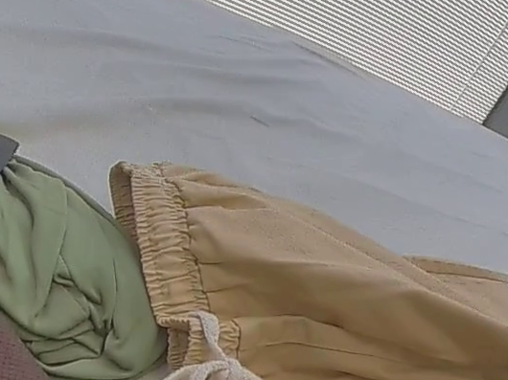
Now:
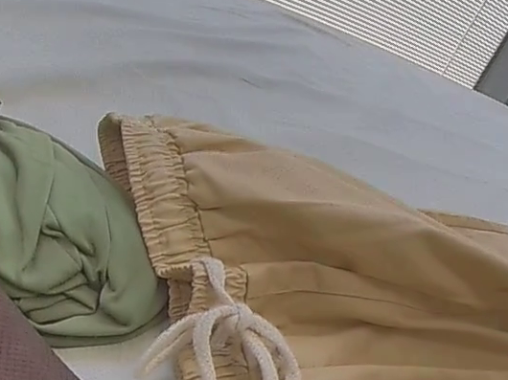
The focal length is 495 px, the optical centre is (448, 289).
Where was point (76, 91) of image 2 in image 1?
[91, 128]
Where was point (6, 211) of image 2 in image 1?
[21, 258]
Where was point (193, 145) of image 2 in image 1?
[197, 199]
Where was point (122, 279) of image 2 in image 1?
[126, 327]
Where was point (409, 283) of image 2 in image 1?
[393, 340]
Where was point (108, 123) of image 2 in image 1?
[119, 171]
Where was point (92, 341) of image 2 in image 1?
out of view
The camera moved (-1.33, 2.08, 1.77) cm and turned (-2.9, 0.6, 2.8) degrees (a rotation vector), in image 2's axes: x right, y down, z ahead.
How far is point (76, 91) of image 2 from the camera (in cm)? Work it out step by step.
In image 1: (91, 128)
Lens distortion: too large to triangulate
Depth by eye ≈ 30.4 cm
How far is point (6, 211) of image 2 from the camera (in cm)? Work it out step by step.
In image 1: (21, 258)
Lens distortion: too large to triangulate
Depth by eye ≈ 17.2 cm
